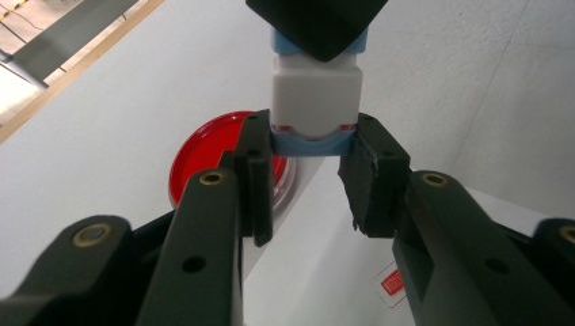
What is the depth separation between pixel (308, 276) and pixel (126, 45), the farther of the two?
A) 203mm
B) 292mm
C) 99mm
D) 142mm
A)
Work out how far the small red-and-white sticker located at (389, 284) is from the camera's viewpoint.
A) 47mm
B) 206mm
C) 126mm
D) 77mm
C)
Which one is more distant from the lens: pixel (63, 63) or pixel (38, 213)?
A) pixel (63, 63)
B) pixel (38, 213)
A)
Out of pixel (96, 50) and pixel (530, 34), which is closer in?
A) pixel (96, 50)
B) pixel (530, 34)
B)
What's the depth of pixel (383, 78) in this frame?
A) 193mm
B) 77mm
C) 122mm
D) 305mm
A)
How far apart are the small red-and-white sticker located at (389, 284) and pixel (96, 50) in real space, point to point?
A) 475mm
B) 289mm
A)
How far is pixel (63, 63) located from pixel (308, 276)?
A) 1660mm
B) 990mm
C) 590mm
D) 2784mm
A)
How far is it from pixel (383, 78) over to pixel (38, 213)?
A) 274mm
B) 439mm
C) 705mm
A)
